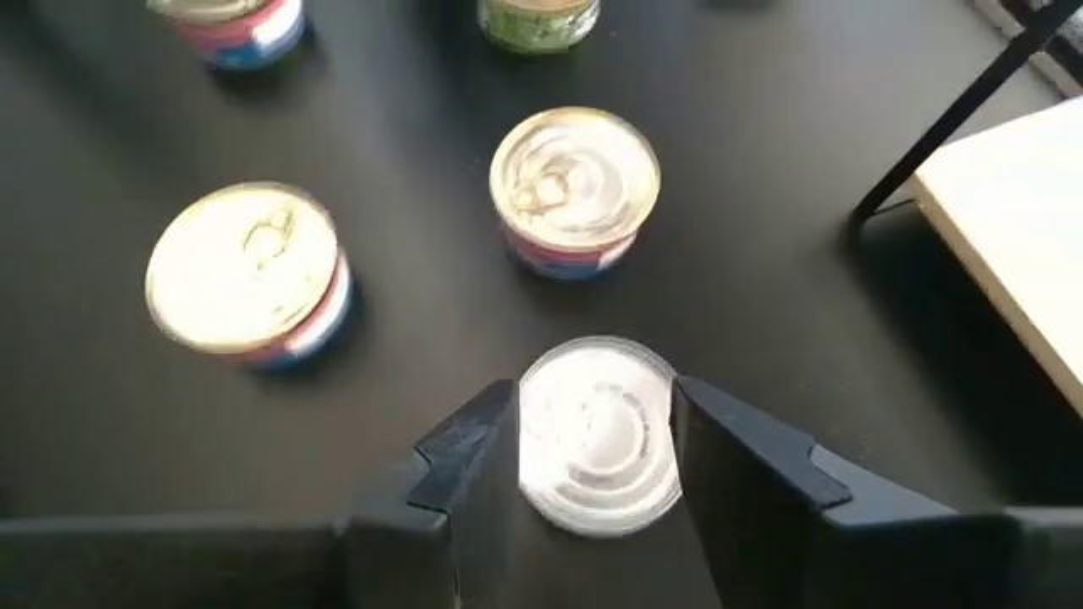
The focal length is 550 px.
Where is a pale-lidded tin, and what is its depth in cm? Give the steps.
Position in the image: (596, 444)
Opposite edges: (599, 337), (599, 537)
Apparent size = 537 - 337 = 200 px
Real size ~ 8.8 cm
Depth = focal length * real size / apparent size = 550 * 8.8 / 200 = 24.2 cm
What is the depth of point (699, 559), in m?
0.259
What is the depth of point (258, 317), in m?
0.251
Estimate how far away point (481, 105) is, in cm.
35.8
